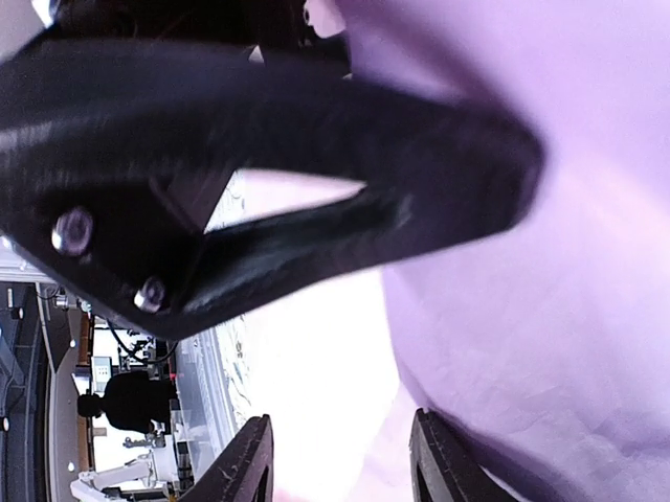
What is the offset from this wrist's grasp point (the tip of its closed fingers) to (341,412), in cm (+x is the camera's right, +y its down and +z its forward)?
(0.1, 1.5, 4.3)

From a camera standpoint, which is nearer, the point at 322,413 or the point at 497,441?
the point at 497,441

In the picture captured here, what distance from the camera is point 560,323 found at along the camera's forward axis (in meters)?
0.063

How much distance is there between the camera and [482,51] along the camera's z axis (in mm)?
78

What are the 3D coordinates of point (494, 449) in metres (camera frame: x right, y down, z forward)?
(0.039, 0.050, 0.074)

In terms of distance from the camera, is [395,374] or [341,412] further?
[341,412]

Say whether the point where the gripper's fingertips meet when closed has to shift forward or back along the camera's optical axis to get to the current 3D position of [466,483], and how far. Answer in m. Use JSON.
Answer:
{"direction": "back", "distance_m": 0.037}

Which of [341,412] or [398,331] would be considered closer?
[398,331]

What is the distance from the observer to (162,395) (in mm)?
2632

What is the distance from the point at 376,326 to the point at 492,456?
0.058 m

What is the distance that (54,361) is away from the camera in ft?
2.726

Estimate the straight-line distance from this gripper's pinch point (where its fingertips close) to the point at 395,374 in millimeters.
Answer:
27

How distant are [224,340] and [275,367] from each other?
134 millimetres

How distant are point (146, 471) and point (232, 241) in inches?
45.48

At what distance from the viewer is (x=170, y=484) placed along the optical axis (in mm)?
840

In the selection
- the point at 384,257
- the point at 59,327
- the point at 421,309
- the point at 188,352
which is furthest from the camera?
the point at 59,327

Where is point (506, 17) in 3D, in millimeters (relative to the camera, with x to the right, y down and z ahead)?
(43, -59, 70)

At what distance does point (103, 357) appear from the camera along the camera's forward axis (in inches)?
134.71

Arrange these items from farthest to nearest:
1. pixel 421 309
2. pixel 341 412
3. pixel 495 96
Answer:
pixel 341 412 → pixel 421 309 → pixel 495 96

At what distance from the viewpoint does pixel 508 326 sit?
7.5 cm

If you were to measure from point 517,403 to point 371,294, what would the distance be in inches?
2.50

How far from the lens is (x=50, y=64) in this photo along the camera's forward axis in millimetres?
30

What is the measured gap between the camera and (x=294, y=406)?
176mm

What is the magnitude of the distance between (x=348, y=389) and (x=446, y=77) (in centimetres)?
11.5

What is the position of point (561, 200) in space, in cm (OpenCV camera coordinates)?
(4.6, -1.0, 6.3)

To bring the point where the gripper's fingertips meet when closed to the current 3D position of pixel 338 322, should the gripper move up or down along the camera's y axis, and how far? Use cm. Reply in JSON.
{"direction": "up", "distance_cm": 2.3}

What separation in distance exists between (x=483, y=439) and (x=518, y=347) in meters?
0.027
